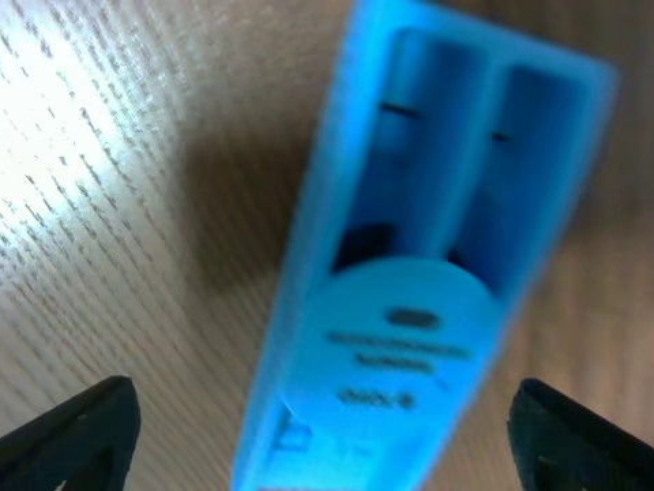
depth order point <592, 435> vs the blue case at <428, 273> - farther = The blue case at <428, 273>
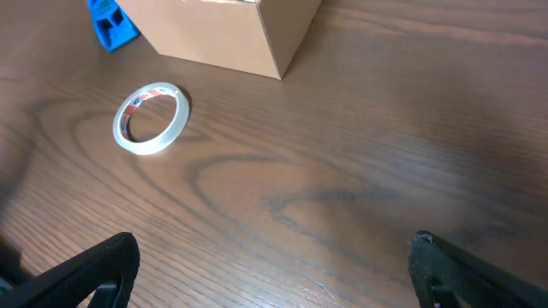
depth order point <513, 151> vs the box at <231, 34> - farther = The box at <231, 34>
